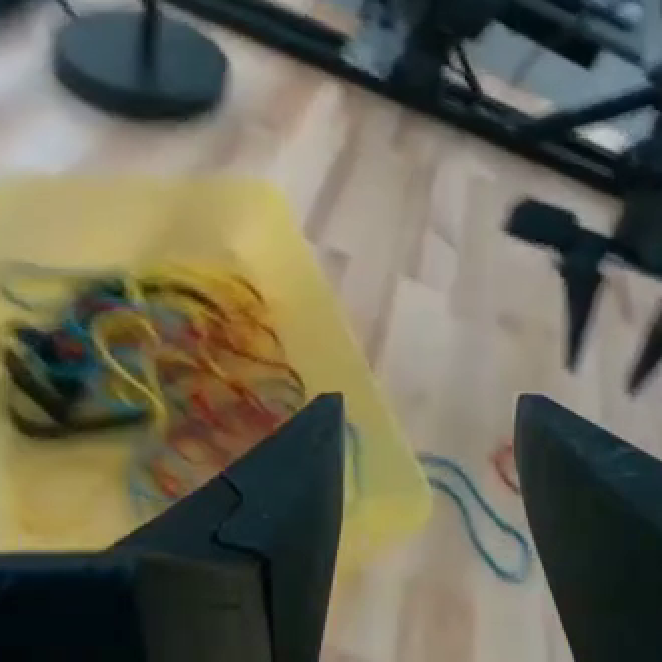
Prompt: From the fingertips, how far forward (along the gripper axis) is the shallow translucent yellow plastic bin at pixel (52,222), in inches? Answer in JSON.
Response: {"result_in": 11.7}

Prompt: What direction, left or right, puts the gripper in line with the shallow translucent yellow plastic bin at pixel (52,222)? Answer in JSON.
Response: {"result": "left"}

